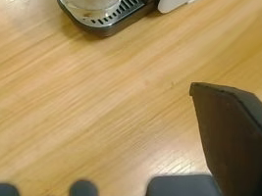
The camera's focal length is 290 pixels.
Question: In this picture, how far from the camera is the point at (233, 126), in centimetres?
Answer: 9.9 cm

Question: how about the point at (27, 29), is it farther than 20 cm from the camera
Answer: Yes

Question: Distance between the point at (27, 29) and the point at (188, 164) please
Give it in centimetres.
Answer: 22.3 cm

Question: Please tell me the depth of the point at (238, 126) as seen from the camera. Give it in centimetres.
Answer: 9.6 cm

